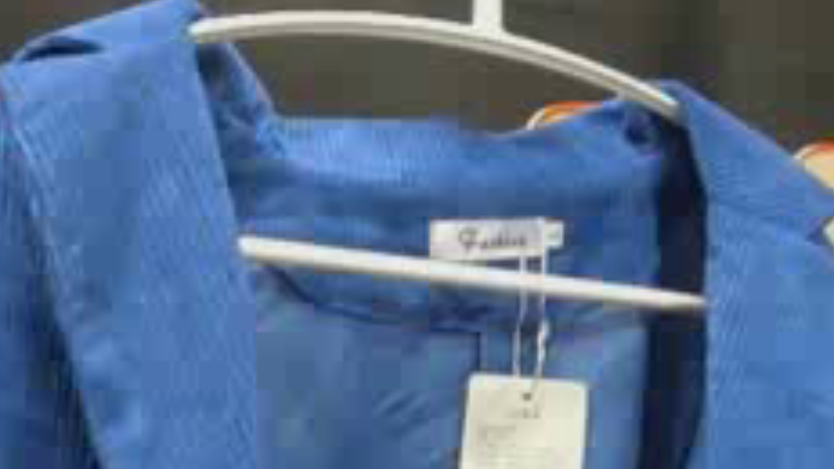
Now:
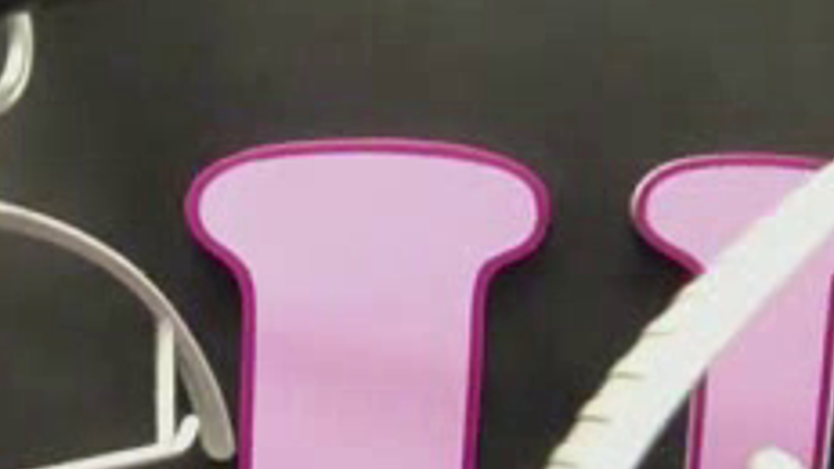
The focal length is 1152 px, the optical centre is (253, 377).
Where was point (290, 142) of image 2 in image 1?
out of view
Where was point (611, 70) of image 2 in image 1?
hidden
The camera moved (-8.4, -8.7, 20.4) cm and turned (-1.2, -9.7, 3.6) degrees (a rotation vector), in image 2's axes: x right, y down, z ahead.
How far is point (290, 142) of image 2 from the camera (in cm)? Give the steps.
Same point in image 1: out of view, so can't triangulate
Depth ≈ 47.7 cm
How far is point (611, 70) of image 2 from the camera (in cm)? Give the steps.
Same point in image 1: hidden, so can't triangulate
Depth ≈ 46.7 cm
